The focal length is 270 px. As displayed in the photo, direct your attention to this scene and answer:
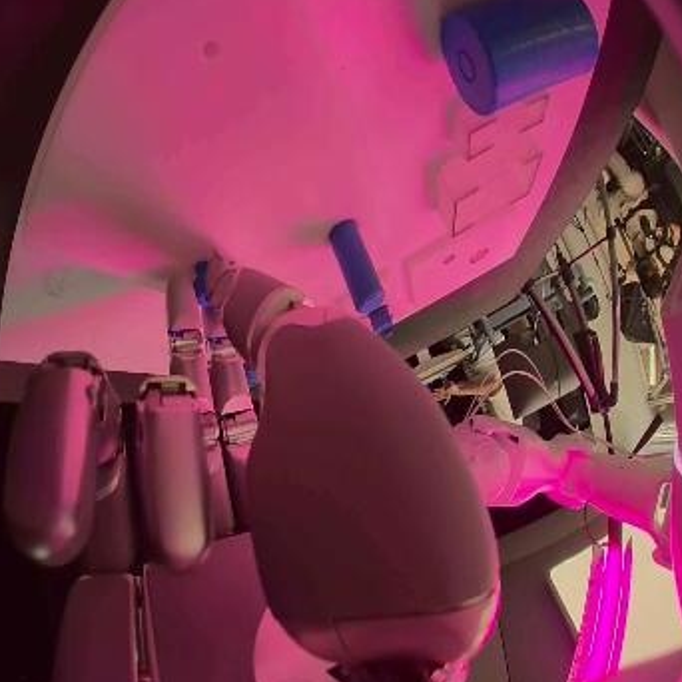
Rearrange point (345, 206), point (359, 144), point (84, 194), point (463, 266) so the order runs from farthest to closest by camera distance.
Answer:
1. point (463, 266)
2. point (345, 206)
3. point (359, 144)
4. point (84, 194)

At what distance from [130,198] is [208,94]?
0.146 feet

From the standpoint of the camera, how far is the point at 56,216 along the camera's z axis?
0.194 ft

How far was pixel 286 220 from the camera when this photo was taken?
133mm

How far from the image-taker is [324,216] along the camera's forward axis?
0.143 m

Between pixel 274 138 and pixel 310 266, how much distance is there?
0.087 meters

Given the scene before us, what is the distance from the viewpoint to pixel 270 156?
98 mm

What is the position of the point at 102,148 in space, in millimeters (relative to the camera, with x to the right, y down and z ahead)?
(-74, -54, 57)

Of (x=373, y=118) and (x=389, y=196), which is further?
(x=389, y=196)

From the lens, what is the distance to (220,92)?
68 millimetres

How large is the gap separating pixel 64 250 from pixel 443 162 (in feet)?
0.647

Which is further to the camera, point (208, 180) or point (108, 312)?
point (108, 312)

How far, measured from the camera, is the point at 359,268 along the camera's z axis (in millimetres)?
132

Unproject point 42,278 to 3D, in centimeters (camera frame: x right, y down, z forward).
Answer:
(-13.2, -2.8, 7.1)

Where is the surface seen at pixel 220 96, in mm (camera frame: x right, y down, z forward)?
(-35, -66, 69)

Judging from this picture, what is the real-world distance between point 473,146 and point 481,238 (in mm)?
132

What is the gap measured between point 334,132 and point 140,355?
18.3cm

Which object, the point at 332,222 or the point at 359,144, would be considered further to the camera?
the point at 332,222

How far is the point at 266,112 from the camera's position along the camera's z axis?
0.270 ft

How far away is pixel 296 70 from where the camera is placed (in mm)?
75

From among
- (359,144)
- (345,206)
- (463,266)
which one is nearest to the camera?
(359,144)

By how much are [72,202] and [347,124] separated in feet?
0.366

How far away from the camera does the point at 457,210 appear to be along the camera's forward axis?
0.153 meters
